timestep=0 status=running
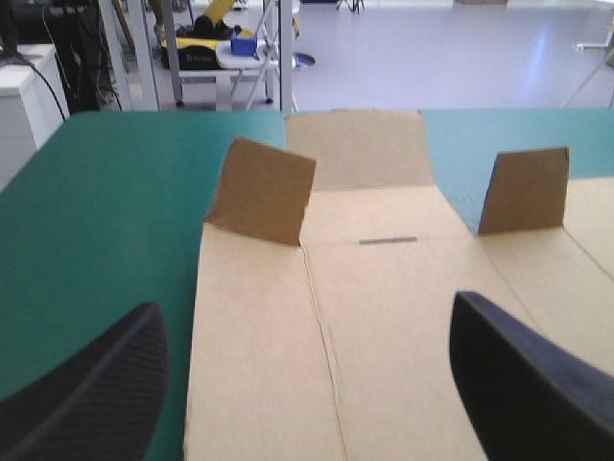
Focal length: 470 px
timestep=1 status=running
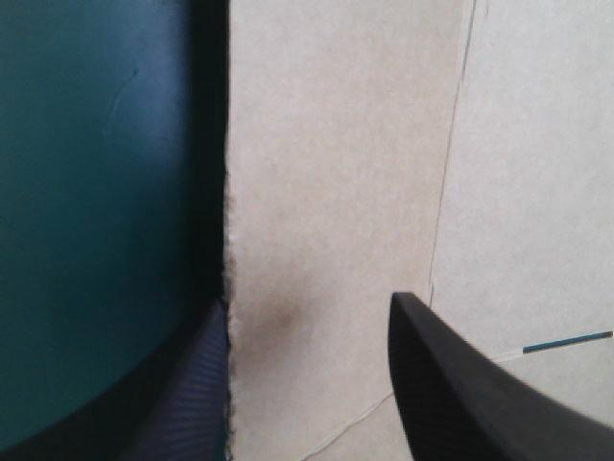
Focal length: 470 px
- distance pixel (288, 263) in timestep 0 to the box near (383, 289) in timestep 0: 93 millimetres.
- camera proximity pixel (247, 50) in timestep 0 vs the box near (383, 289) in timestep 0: The box near (383, 289) in timestep 0.
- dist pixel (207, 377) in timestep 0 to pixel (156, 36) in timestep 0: 3032 millimetres.
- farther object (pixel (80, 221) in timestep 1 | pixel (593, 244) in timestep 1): Pixel (593, 244) in timestep 1.
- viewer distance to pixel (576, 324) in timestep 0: 390 millimetres.
